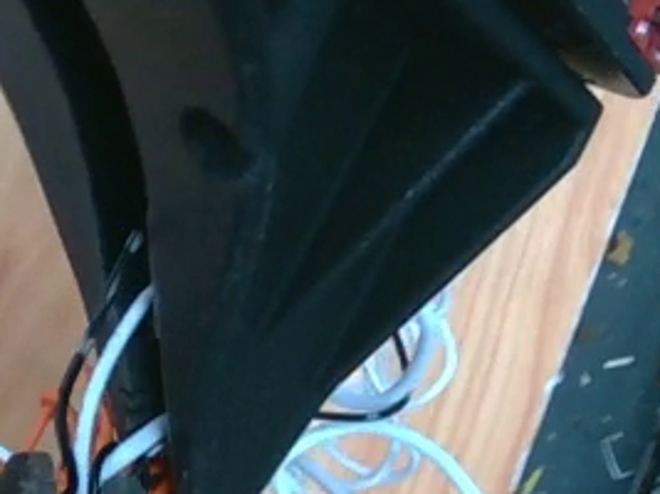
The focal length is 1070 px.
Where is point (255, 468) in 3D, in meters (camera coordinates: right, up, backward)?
(-0.010, -0.031, -0.149)

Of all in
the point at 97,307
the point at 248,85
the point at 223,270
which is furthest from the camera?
the point at 97,307

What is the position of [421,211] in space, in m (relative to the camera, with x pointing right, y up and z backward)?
(0.011, 0.004, -0.143)

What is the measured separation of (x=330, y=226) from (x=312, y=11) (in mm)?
37

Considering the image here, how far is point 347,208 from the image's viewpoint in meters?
0.133

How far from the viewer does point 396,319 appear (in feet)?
0.502

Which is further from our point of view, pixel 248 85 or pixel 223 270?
pixel 223 270

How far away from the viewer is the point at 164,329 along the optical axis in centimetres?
12.9

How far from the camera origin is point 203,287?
0.120 metres

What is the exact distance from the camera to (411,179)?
13.5 cm

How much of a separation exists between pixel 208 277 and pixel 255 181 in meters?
0.017

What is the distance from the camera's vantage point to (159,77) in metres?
0.101

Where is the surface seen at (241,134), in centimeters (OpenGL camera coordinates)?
(-0.9, 1.0, -10.1)

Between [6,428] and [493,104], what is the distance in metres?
0.235

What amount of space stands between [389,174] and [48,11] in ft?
0.150

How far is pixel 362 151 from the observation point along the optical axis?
13.1cm

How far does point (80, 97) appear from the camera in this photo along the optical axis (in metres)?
0.117

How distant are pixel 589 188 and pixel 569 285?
0.030 meters

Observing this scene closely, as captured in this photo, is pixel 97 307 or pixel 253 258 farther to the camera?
pixel 97 307

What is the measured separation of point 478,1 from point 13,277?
250 mm

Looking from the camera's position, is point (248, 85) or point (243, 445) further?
point (243, 445)

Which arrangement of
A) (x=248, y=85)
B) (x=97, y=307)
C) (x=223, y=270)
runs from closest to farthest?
1. (x=248, y=85)
2. (x=223, y=270)
3. (x=97, y=307)

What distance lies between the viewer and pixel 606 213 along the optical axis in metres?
0.352
